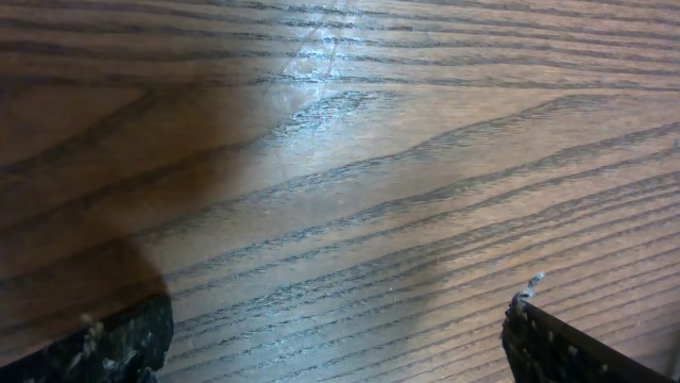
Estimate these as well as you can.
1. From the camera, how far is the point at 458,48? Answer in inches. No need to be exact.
roughly 4 inches
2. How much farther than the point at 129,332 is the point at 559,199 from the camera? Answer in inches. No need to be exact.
roughly 2 inches
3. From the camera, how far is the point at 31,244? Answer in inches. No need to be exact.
roughly 3 inches
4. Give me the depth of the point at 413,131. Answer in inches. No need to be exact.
roughly 4 inches
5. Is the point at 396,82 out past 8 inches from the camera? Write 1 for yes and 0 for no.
0
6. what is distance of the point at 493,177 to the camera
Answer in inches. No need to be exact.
roughly 5 inches
